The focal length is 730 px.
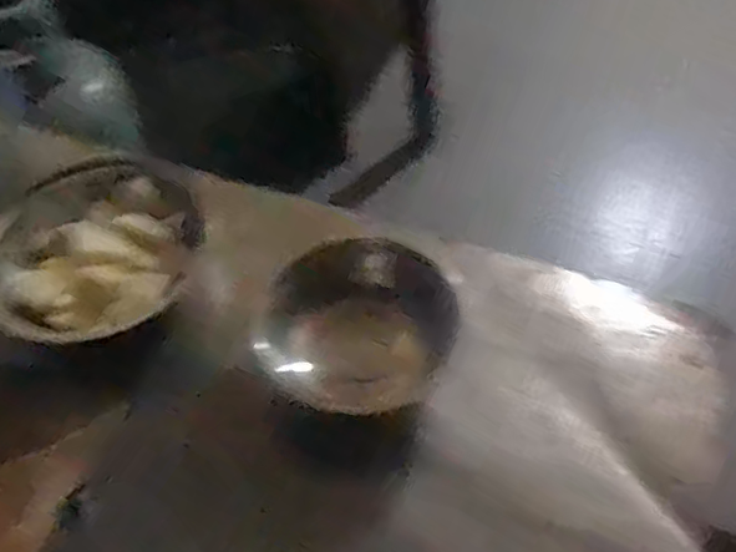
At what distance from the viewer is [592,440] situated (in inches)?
28.09

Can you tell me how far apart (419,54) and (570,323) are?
48.75 inches

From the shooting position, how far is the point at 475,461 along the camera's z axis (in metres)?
0.717

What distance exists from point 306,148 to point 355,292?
1.191 metres

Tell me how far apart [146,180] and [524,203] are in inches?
50.86

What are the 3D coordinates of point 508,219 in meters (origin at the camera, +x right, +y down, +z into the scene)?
(0.383, -0.152, 1.993)

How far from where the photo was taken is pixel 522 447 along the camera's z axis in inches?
27.96

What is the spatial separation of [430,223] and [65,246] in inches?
47.14

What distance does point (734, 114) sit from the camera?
6.116 feet

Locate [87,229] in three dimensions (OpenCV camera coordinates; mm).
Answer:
(-330, -54, 876)

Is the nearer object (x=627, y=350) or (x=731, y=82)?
(x=627, y=350)

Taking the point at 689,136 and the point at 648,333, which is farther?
the point at 689,136

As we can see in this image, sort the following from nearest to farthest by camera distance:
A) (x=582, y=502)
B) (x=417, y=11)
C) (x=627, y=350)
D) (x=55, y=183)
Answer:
(x=582, y=502), (x=627, y=350), (x=55, y=183), (x=417, y=11)

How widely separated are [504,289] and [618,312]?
142 mm

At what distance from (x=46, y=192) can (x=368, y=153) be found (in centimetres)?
109.5

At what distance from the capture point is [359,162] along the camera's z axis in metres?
1.880

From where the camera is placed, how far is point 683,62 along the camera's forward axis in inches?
73.81

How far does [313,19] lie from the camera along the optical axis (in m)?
1.844

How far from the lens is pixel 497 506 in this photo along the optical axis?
698 millimetres

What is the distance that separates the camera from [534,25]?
188.9 centimetres

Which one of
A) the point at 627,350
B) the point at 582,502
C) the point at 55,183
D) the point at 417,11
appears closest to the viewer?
the point at 582,502

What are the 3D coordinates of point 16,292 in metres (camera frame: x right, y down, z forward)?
(-0.390, 0.018, 0.826)
